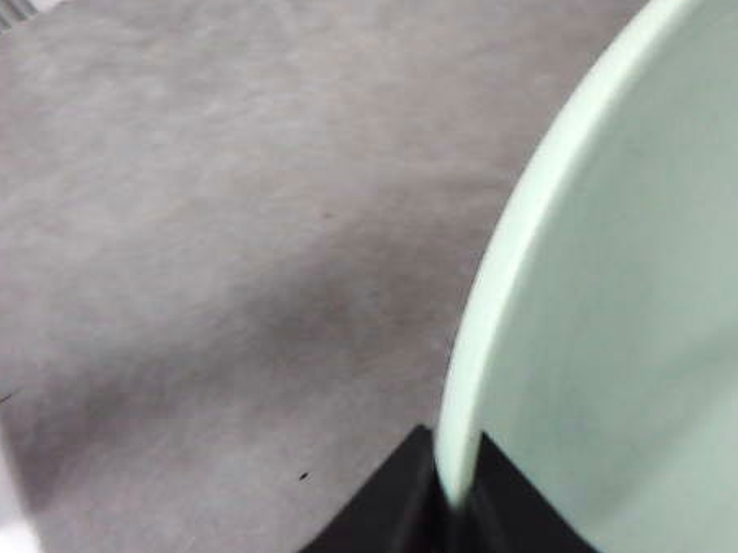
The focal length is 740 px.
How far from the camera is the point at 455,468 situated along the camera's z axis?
0.331 ft

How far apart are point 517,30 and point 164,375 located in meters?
0.355

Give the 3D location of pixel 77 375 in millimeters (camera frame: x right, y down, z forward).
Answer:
(-189, 65, 508)

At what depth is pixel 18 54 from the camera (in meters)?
0.660

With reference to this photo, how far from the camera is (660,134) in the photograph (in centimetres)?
12.7

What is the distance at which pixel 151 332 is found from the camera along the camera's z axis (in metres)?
0.509

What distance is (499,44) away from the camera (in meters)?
0.551

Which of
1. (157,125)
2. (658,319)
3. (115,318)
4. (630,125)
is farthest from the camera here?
(157,125)

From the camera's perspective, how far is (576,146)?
0.098m

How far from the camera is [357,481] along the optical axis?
0.433 metres

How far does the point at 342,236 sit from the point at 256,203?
0.239 ft

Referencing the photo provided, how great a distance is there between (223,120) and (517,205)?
506 millimetres

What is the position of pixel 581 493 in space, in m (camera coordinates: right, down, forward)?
(0.046, 0.047, 0.156)

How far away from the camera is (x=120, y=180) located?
0.573 metres

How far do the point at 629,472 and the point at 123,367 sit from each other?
405 millimetres

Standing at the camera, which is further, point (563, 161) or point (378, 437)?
point (378, 437)

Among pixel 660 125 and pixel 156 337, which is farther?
pixel 156 337

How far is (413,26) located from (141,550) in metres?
0.413

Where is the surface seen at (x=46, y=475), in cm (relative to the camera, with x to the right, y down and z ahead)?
(-19.7, 12.3, 48.1)

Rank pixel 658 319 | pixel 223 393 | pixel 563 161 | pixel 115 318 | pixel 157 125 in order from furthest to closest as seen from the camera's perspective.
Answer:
1. pixel 157 125
2. pixel 115 318
3. pixel 223 393
4. pixel 658 319
5. pixel 563 161

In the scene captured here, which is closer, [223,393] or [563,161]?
[563,161]

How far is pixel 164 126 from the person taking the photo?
1.930 feet

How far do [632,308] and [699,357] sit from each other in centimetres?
2.9
